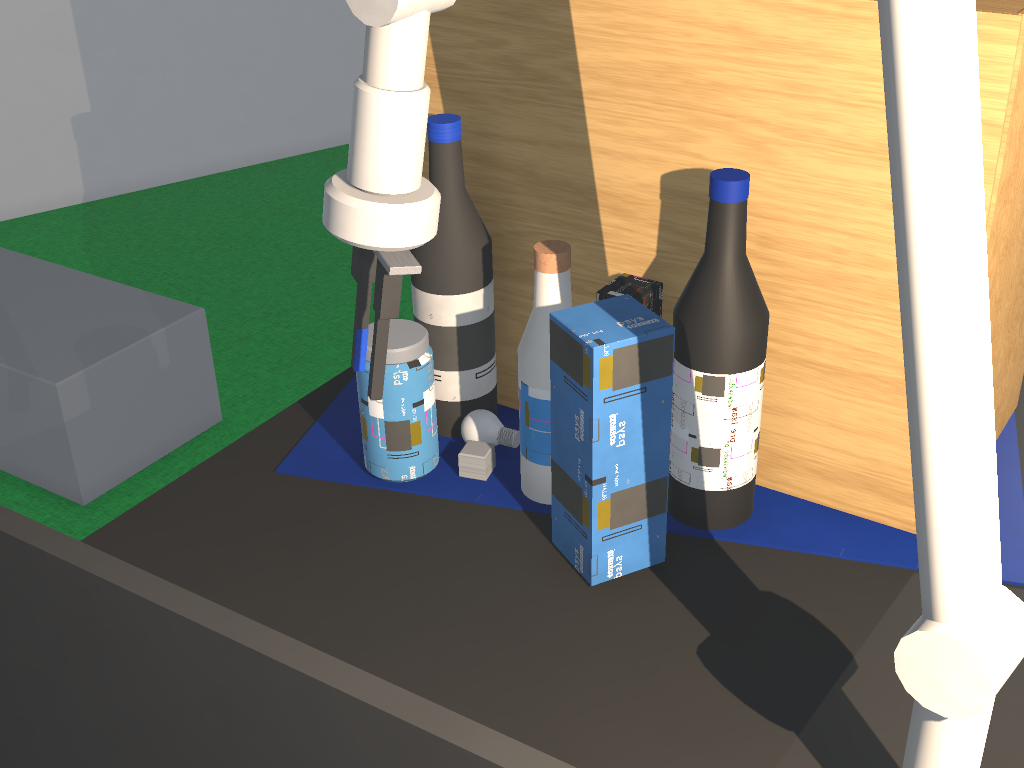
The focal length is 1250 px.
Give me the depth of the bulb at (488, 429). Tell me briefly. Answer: Maybe 1152 mm.
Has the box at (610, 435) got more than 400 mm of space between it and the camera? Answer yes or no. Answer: Yes
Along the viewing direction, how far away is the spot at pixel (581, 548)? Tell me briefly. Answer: Maybe 991 mm.
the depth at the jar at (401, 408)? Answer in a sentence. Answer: Its depth is about 1085 mm.
